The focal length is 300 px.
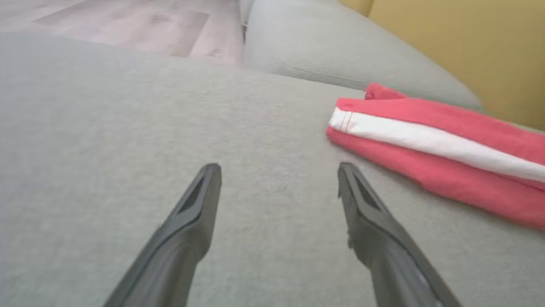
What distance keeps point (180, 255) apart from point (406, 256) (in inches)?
2.12

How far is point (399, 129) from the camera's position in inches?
9.82

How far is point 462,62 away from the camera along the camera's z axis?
34.16 inches

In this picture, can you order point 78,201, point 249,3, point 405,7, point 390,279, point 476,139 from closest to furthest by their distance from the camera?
point 390,279
point 78,201
point 476,139
point 405,7
point 249,3

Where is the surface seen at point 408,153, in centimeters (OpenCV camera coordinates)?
(11.3, 0.0, 24.4)

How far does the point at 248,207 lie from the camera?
0.635 feet

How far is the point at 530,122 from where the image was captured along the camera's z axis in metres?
0.676

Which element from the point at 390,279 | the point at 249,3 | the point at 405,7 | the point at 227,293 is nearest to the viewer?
the point at 390,279

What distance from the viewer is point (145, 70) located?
0.328 metres

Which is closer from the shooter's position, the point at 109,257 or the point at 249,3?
the point at 109,257

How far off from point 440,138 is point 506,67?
2.291 feet

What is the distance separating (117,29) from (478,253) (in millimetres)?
1726

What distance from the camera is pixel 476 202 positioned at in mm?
233

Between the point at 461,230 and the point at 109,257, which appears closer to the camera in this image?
the point at 109,257

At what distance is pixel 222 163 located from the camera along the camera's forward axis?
0.220 m

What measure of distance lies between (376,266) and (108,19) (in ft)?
6.291

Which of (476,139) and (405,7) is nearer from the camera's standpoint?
(476,139)

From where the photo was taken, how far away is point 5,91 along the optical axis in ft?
0.789

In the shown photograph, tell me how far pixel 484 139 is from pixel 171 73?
1.038ft

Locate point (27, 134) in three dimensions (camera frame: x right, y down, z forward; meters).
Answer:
(-0.171, -0.013, 0.204)

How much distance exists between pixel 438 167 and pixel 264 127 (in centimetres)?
15.0

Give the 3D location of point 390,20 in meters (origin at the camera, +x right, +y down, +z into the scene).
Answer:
(0.541, -0.606, 1.325)

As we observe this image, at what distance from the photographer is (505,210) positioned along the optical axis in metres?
0.231
